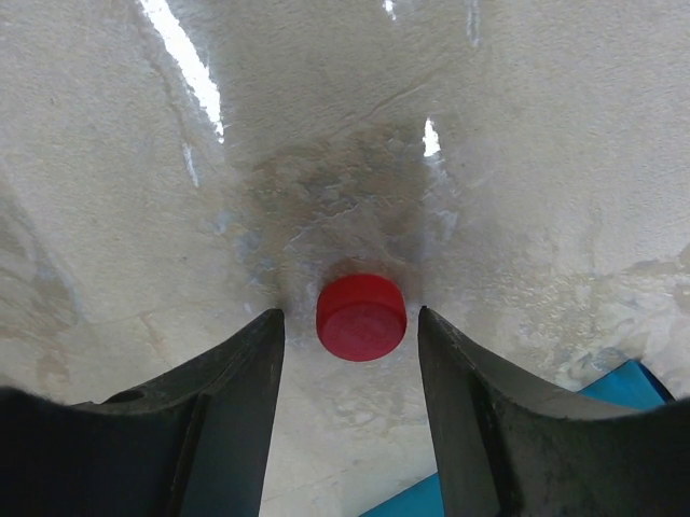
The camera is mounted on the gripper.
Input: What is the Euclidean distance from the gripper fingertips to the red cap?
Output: ~1.4 centimetres
